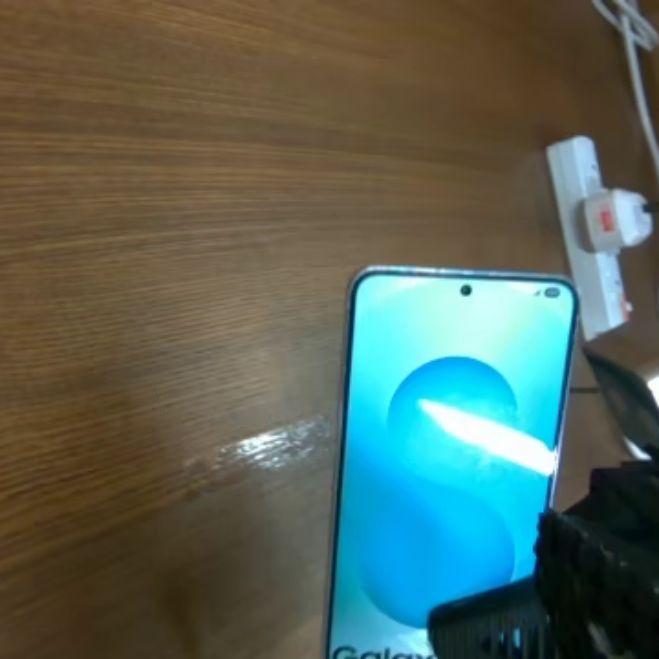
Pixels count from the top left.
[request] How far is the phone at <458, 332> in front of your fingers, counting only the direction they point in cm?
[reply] 5.9 cm
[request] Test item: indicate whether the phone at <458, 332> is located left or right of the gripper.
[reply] Right
